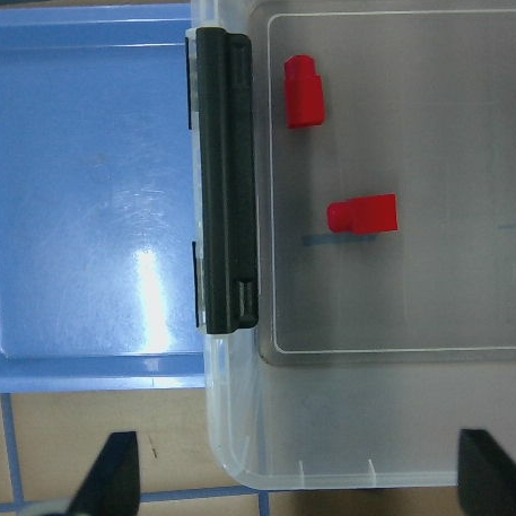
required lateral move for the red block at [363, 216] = right
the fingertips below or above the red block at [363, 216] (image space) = below
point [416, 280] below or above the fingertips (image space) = above
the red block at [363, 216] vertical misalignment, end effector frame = up: 5 centimeters
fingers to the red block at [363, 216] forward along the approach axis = 29 centimeters
